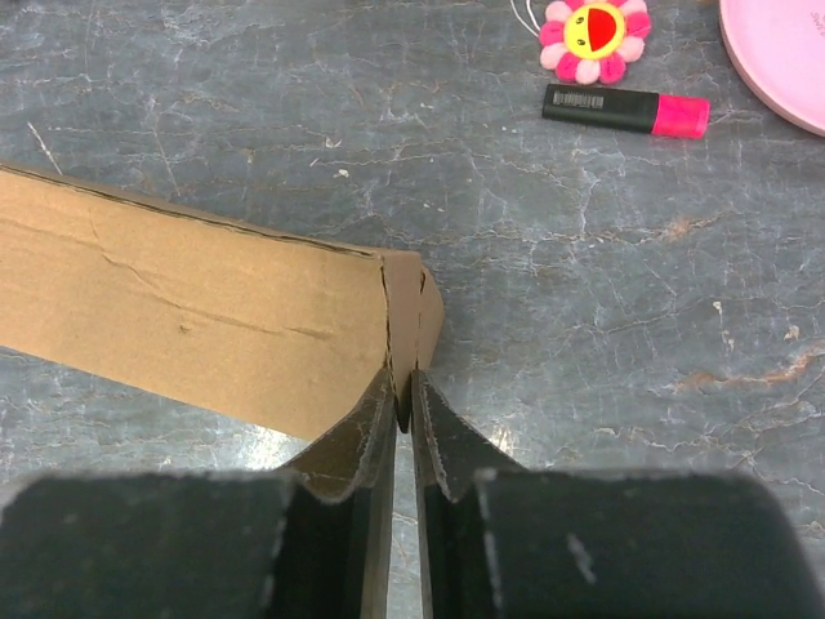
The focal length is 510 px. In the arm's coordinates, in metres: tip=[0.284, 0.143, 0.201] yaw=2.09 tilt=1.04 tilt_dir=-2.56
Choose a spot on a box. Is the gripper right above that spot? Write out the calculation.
Box: at (259, 325)
Going straight down, the gripper lands at: (432, 389)
Offset right in the image: about -0.045 m
Offset up in the image: about 0.016 m
Image right, in the arm's axes = (cos(yaw), sin(yaw)) = (cos(2.09), sin(2.09)) = (-0.496, 0.868)
Image up, in the arm's axes = (-sin(yaw), cos(yaw)) = (-0.868, -0.496)
Move = offset right * image right + offset up * image up = -0.045 * (-0.496, 0.868) + 0.016 * (-0.868, -0.496) = (0.008, -0.047) m
Target = tip + move = (0.284, 0.143) + (0.008, -0.047) = (0.292, 0.096) m
Distance to move = sqrt(0.008^2 + (-0.047)^2) = 0.048 m
Lined up (within 0.02 m)? 0.048 >= 0.02, so no
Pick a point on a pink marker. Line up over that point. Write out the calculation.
Pink marker: at (646, 112)
Going straight down, the gripper lands at: (432, 389)
Offset right in the image: about 0.143 m
Offset up in the image: about 0.177 m
Image right, in the arm's axes = (cos(yaw), sin(yaw)) = (cos(2.09), sin(2.09)) = (-0.496, 0.868)
Image up, in the arm's axes = (-sin(yaw), cos(yaw)) = (-0.868, -0.496)
Move = offset right * image right + offset up * image up = 0.143 * (-0.496, 0.868) + 0.177 * (-0.868, -0.496) = (-0.225, 0.036) m
Target = tip + move = (0.284, 0.143) + (-0.225, 0.036) = (0.059, 0.179) m
Distance to move = sqrt((-0.225)^2 + 0.036^2) = 0.228 m
Lined up already (within 0.02 m)? 0.228 >= 0.02, so no
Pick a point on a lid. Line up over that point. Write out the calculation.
Lid: at (775, 39)
Going straight down, the gripper lands at: (432, 389)
Offset right in the image: about 0.234 m
Offset up in the image: about 0.230 m
Image right, in the arm's axes = (cos(yaw), sin(yaw)) = (cos(2.09), sin(2.09)) = (-0.496, 0.868)
Image up, in the arm's axes = (-sin(yaw), cos(yaw)) = (-0.868, -0.496)
Move = offset right * image right + offset up * image up = 0.234 * (-0.496, 0.868) + 0.230 * (-0.868, -0.496) = (-0.316, 0.089) m
Target = tip + move = (0.284, 0.143) + (-0.316, 0.089) = (-0.032, 0.232) m
Distance to move = sqrt((-0.316)^2 + 0.089^2) = 0.328 m
Lined up already (within 0.02 m)? 0.328 >= 0.02, so no
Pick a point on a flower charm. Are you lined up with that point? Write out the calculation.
Flower charm: at (591, 38)
Going straight down, the gripper lands at: (432, 389)
Offset right in the image: about 0.111 m
Offset up in the image: about 0.233 m
Image right, in the arm's axes = (cos(yaw), sin(yaw)) = (cos(2.09), sin(2.09)) = (-0.496, 0.868)
Image up, in the arm's axes = (-sin(yaw), cos(yaw)) = (-0.868, -0.496)
Move = offset right * image right + offset up * image up = 0.111 * (-0.496, 0.868) + 0.233 * (-0.868, -0.496) = (-0.257, -0.019) m
Target = tip + move = (0.284, 0.143) + (-0.257, -0.019) = (0.027, 0.124) m
Distance to move = sqrt((-0.257)^2 + (-0.019)^2) = 0.258 m
Lined up (within 0.02 m)? 0.258 >= 0.02, so no
